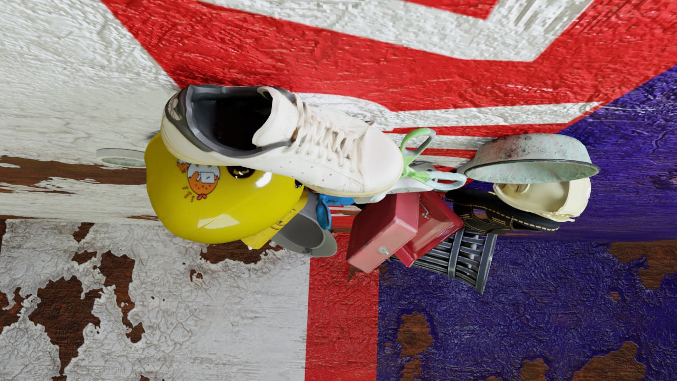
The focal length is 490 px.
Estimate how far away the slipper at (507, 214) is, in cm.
89.7
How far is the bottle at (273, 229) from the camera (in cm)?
91.6
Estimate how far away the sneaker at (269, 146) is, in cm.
45.5
